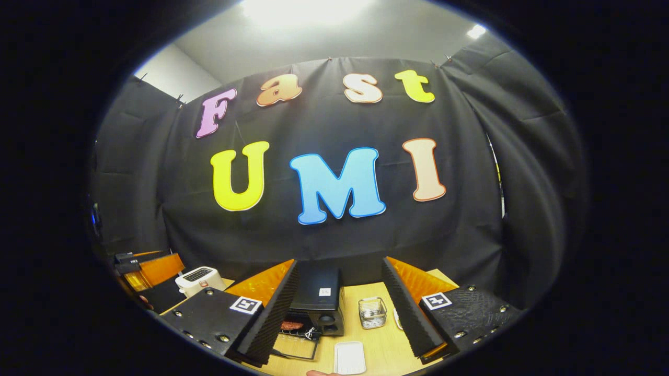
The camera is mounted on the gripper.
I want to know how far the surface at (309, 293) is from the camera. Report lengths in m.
About 0.348 meters from the camera.

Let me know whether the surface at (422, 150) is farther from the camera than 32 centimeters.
Yes.

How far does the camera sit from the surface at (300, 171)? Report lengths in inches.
It's about 24.6 inches away.

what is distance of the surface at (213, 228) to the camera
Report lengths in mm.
Its depth is about 591 millimeters.

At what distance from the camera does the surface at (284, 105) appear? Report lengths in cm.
Roughly 64.3 centimeters from the viewpoint.

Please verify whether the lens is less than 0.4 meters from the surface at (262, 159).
No.

